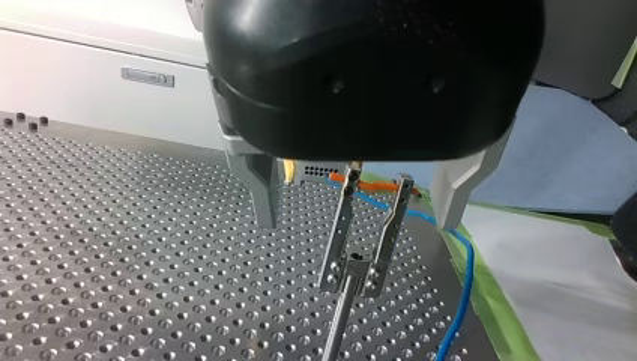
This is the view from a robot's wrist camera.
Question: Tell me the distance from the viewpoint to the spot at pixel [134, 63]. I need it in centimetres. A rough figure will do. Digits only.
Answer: 104

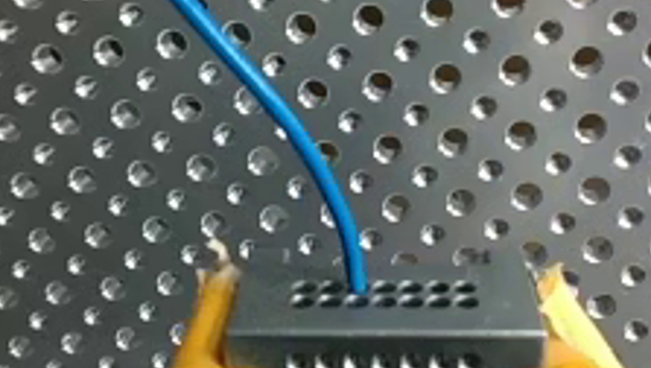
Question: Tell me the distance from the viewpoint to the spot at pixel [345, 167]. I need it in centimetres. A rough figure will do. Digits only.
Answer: 27

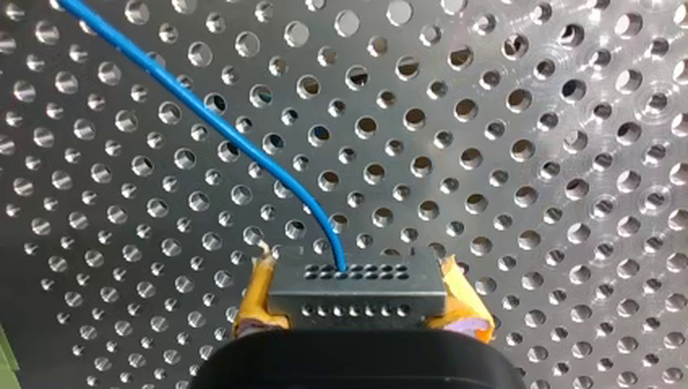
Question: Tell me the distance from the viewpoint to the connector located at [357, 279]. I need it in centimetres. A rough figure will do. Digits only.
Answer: 12

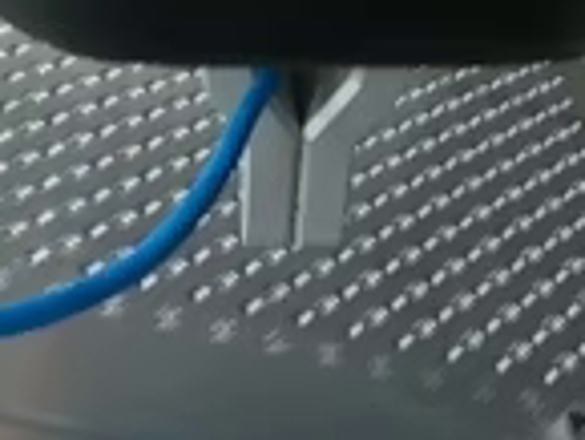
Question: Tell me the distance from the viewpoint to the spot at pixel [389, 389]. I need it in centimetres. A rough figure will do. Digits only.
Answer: 44

